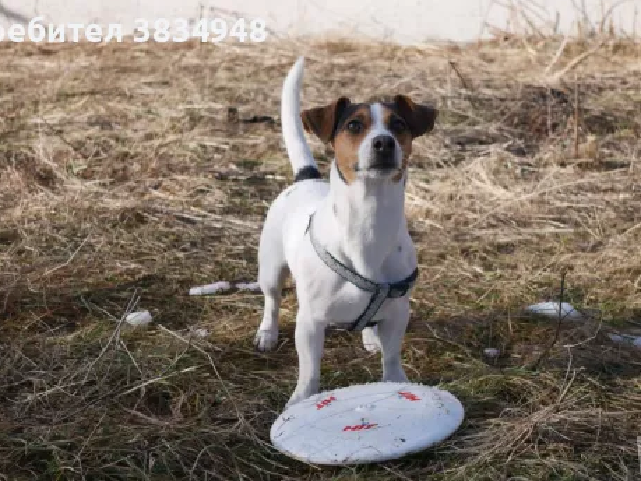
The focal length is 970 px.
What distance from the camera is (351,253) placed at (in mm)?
3245

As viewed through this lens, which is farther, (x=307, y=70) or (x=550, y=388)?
(x=307, y=70)

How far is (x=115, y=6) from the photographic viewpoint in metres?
10.6

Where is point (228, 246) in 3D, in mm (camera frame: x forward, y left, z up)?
(5177, 492, -34)

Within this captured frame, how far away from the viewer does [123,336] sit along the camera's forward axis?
3.98m

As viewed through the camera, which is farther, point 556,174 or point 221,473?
point 556,174

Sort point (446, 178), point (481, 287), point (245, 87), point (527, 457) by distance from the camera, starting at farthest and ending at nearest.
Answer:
point (245, 87), point (446, 178), point (481, 287), point (527, 457)

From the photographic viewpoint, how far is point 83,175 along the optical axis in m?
6.24

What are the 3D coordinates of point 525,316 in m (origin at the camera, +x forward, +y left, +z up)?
(4.18, -0.89, -0.33)

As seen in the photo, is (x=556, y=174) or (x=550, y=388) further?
(x=556, y=174)

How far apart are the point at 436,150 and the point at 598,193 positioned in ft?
3.96

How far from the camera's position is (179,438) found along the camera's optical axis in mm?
3119

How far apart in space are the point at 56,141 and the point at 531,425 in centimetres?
481

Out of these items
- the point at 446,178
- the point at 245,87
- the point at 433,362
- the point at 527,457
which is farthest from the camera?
the point at 245,87

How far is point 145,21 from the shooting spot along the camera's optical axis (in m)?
10.6

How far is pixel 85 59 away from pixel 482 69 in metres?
3.94

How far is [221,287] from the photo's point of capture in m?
4.55

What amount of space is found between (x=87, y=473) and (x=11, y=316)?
1.42 metres

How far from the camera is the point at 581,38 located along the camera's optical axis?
976 cm

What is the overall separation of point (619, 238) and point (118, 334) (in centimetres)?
281

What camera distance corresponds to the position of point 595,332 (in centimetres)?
390

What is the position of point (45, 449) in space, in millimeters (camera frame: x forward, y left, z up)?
(3023, 854, -648)

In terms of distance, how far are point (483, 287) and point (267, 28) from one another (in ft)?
21.0
